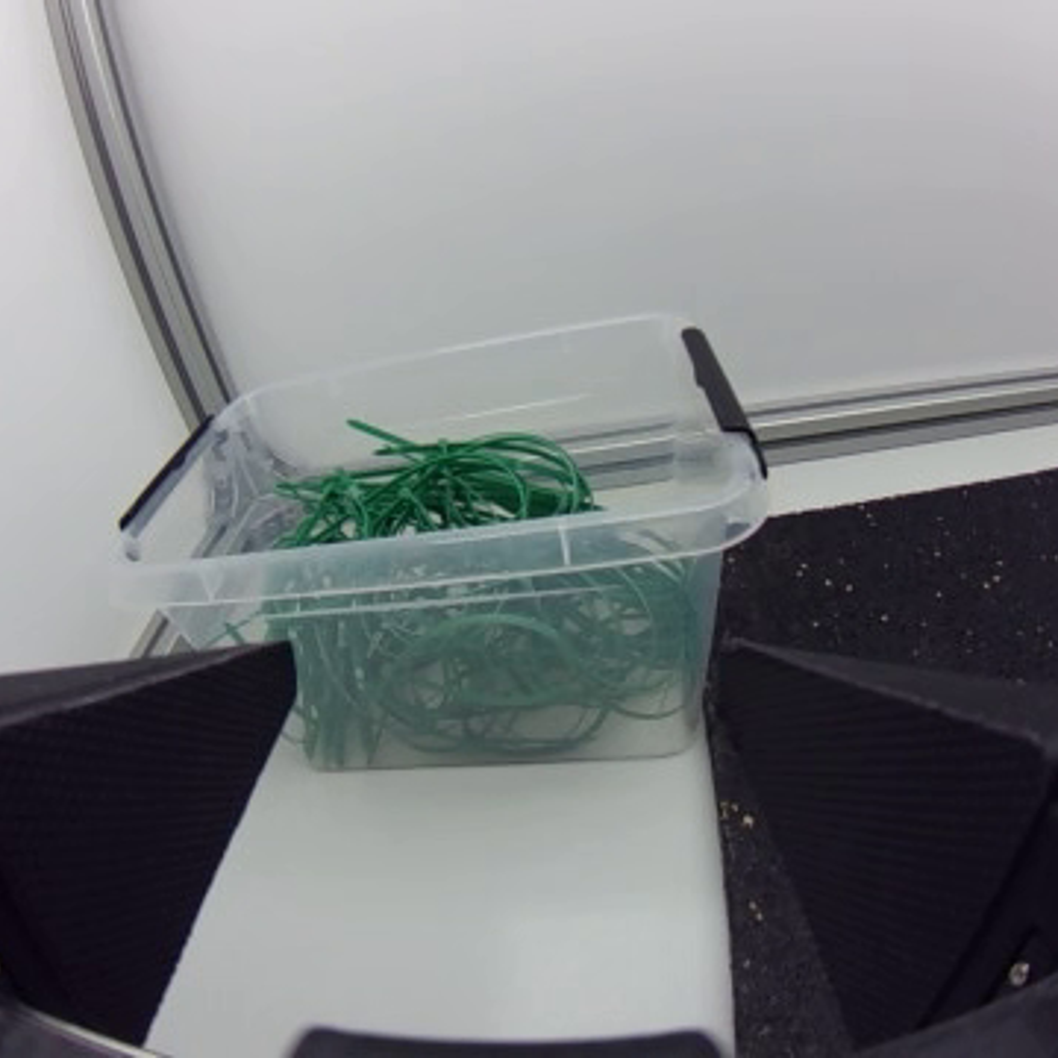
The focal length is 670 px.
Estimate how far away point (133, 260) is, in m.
0.460
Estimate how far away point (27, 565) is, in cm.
34.8
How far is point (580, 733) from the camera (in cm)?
30.9
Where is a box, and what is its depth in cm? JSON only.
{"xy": [495, 642], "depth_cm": 26.7}
